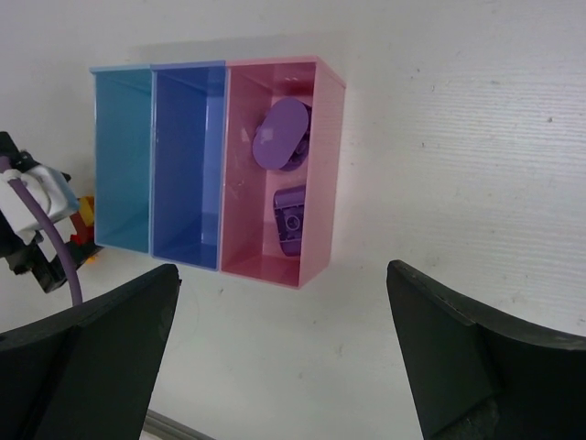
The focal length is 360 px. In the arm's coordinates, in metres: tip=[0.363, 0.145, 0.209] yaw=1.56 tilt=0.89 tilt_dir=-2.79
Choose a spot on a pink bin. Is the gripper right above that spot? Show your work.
Pink bin: at (259, 82)
Where the gripper would land: (374, 232)
Offset right in the image ≈ -0.090 m
Offset up in the image ≈ 0.129 m
Image right, in the arm's axes = (cos(yaw), sin(yaw)) = (cos(1.56), sin(1.56)) = (0.011, 1.000)
Image up, in the arm's axes = (-sin(yaw), cos(yaw)) = (-1.000, 0.011)
Move = offset right × image right + offset up × image up = -0.090 × (0.011, 1.000) + 0.129 × (-1.000, 0.011) = (-0.130, -0.089) m
Goal = tip + move = (0.363, 0.145) + (-0.130, -0.089) = (0.233, 0.056) m
Length of the move = √((-0.130)² + (-0.089)²) = 0.158 m
Lined up (within 0.02 m)? 0.158 ≥ 0.02, so no
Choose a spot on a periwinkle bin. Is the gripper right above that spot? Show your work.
Periwinkle bin: at (189, 91)
Where the gripper would land: (374, 232)
Offset right in the image ≈ -0.167 m
Offset up in the image ≈ 0.133 m
Image right, in the arm's axes = (cos(yaw), sin(yaw)) = (cos(1.56), sin(1.56)) = (0.011, 1.000)
Image up, in the arm's axes = (-sin(yaw), cos(yaw)) = (-1.000, 0.011)
Move = offset right × image right + offset up × image up = -0.167 × (0.011, 1.000) + 0.133 × (-1.000, 0.011) = (-0.135, -0.166) m
Goal = tip + move = (0.363, 0.145) + (-0.135, -0.166) = (0.228, -0.021) m
Length of the move = √((-0.135)² + (-0.166)²) = 0.214 m
Lined up (within 0.02 m)? 0.214 ≥ 0.02, so no
